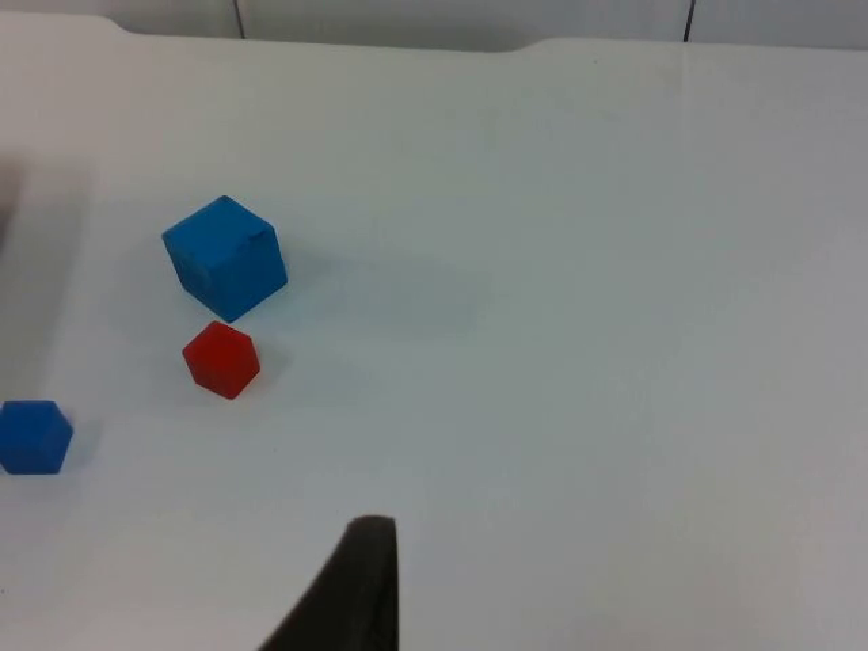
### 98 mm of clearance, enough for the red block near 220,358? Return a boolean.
true

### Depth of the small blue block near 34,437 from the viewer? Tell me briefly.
The small blue block near 34,437 sits about 438 mm away.

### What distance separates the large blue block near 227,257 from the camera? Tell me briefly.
About 489 mm.

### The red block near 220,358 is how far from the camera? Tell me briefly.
About 467 mm from the camera.

